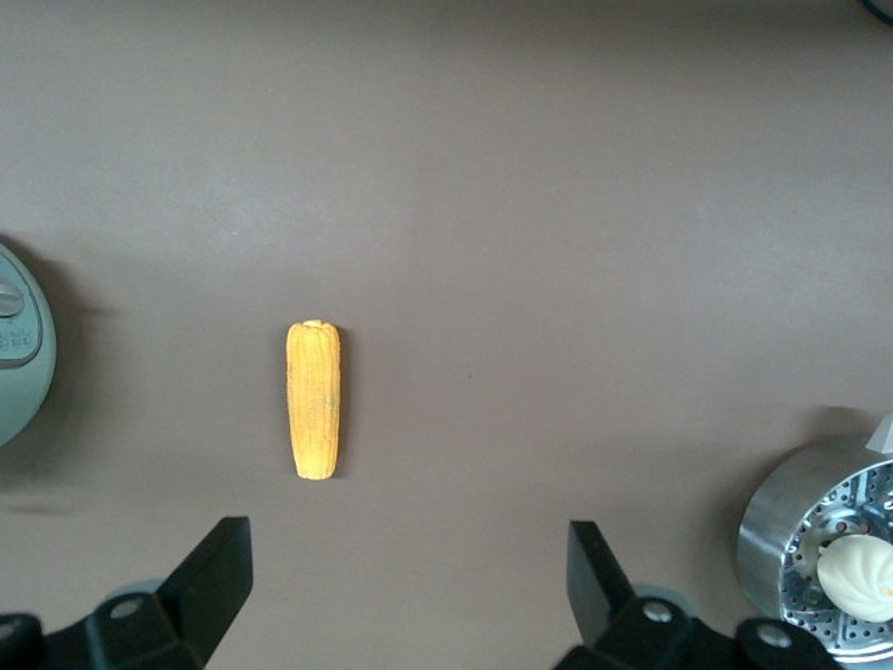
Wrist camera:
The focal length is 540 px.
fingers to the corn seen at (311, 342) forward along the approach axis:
35 cm.
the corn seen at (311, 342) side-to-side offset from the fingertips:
12 cm left.
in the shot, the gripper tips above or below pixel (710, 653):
Above.
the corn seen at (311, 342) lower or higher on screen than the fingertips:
Higher.
